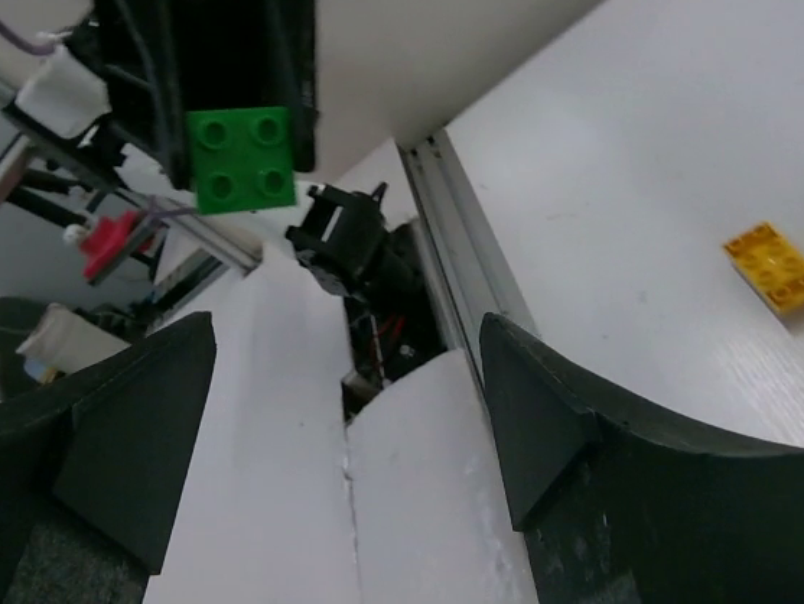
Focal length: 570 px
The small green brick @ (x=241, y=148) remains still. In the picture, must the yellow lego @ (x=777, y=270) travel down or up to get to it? Up.
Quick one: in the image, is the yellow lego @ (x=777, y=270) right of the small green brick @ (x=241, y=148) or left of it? Right.
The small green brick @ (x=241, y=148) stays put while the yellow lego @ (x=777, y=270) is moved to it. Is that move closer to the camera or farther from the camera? Closer.
